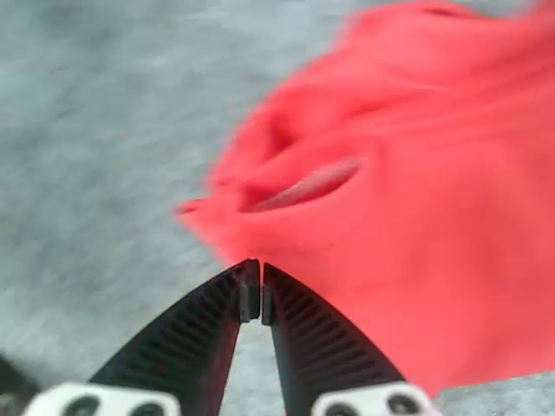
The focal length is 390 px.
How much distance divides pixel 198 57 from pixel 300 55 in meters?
0.036

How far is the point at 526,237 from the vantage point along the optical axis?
0.160 meters

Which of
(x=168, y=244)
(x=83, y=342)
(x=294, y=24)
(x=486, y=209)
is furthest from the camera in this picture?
(x=83, y=342)

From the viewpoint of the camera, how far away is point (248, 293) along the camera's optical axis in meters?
0.119

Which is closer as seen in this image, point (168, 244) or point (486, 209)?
point (486, 209)

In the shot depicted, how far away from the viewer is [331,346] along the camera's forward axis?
9.3 centimetres

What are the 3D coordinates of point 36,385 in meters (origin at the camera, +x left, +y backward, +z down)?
(0.155, -0.242, 0.110)

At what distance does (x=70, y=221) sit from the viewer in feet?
0.581

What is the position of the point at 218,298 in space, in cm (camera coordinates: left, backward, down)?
(1.9, -11.1, 2.6)

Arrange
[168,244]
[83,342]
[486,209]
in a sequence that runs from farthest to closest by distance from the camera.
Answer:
[83,342]
[168,244]
[486,209]

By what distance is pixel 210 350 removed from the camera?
0.090 m

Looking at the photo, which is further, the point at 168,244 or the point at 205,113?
the point at 168,244

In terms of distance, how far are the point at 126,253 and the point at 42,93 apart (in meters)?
0.076

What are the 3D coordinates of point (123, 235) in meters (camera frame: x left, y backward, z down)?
(0.075, -0.180, 0.012)

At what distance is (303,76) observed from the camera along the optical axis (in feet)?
0.448

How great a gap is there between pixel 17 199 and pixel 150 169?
0.064 meters

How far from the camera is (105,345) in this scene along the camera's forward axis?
219mm

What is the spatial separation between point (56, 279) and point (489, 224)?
0.201m

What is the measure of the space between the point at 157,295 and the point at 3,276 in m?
0.076

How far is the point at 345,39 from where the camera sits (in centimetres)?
13.2

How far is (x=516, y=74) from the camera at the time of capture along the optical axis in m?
0.133

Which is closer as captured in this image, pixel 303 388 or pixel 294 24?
pixel 303 388

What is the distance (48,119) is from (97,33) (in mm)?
41
